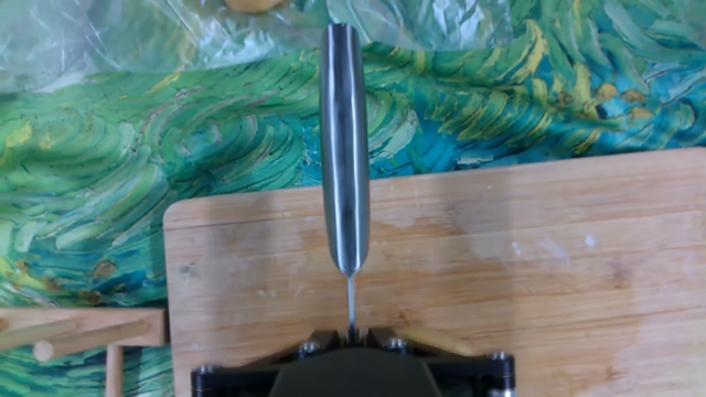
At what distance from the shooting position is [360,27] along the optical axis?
0.24 metres

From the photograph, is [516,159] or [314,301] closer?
[314,301]

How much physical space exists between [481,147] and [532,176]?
0.04m

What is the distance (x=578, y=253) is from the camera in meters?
0.24

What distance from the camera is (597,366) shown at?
236 millimetres

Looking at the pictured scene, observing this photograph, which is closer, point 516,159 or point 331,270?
point 331,270

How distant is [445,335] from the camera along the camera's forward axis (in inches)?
9.07

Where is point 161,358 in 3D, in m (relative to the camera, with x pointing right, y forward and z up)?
(-0.147, 0.237, -0.072)

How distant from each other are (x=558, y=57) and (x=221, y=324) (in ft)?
0.93

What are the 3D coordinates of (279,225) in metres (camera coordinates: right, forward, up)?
(-0.068, 0.227, 0.011)

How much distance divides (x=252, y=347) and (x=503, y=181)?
18.8 centimetres

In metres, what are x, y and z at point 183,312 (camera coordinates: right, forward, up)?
(-0.126, 0.224, -0.041)

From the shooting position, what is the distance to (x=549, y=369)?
0.769ft

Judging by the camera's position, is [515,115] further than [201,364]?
Yes

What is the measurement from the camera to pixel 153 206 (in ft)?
0.76

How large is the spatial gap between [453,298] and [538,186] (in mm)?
89

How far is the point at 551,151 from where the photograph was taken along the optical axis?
24.9cm

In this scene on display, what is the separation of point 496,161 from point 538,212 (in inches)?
1.71

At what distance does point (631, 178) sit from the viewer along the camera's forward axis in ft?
0.79

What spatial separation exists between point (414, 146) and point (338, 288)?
0.11 meters

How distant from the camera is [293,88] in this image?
0.24m
